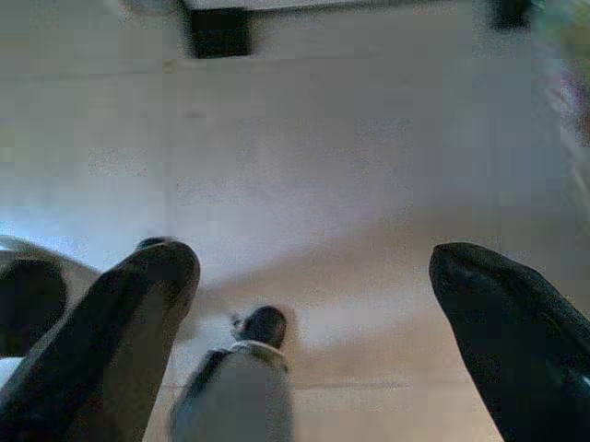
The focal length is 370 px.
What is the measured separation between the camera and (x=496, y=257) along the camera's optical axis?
0.08 meters

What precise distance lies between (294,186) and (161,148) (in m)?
0.25

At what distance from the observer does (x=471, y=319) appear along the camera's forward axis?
85mm

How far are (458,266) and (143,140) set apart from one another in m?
0.68

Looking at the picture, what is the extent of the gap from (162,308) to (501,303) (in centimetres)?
7.0

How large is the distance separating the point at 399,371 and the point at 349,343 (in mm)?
93

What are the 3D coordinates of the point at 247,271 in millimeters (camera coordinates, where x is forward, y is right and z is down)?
(641, -81, 93)

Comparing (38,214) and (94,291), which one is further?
(38,214)

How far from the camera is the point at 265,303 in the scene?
625 mm

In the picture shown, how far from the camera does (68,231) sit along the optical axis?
0.69m

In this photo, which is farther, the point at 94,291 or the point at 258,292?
the point at 258,292

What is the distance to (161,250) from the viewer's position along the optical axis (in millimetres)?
92

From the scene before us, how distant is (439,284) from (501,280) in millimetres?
23

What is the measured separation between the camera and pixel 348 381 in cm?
61.6

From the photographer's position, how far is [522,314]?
0.07 metres

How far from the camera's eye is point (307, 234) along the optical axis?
63.9 cm

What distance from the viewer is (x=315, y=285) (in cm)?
62.6

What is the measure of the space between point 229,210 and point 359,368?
344 millimetres

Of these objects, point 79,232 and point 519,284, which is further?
point 79,232

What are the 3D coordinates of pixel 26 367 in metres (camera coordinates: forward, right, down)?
(0.059, -0.043, 0.024)

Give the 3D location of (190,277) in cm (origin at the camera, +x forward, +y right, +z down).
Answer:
(9.6, -2.7, 1.6)
